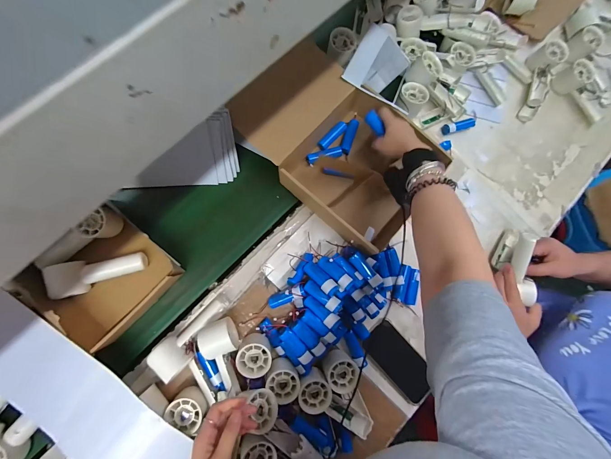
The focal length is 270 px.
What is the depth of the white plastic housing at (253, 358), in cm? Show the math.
Edge pixels: (253, 332), (253, 379)
Real span ≈ 8.2 cm
Apparent span = 379 - 332 = 47 px
Distance from the camera = focal length · real span / apparent span = 270 · 8.2 / 47 = 47.1 cm
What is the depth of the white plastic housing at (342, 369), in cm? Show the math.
Edge pixels: (340, 349), (340, 394)
Real span ≈ 8.3 cm
Apparent span = 394 - 349 = 45 px
Distance from the camera = focal length · real span / apparent span = 270 · 8.3 / 45 = 49.8 cm
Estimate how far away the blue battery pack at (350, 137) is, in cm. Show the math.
Edge pixels: (355, 118), (343, 154)
Real span ≈ 8.1 cm
Apparent span = √((355 - 343)² + (154 - 118)²) = 38 px
Distance from the camera = focal length · real span / apparent span = 270 · 8.1 / 38 = 57.6 cm
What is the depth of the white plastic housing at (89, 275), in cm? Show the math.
Edge pixels: (45, 285), (147, 260)
Real span ≈ 18.6 cm
Apparent span = √((147 - 45)² + (285 - 260)²) = 105 px
Distance from the camera = focal length · real span / apparent span = 270 · 18.6 / 105 = 47.8 cm
